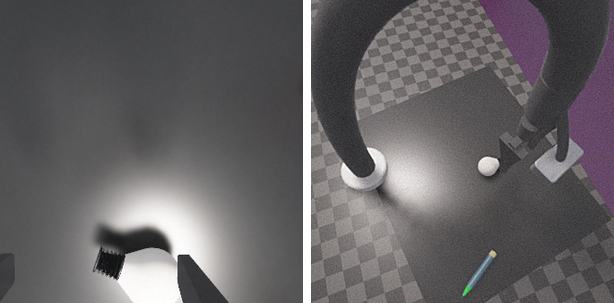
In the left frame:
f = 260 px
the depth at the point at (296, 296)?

The depth is 19.6 centimeters.

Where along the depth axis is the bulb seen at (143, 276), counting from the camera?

Roughly 15.3 centimeters.

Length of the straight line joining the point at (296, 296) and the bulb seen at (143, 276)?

Around 12.3 centimeters, point to point.

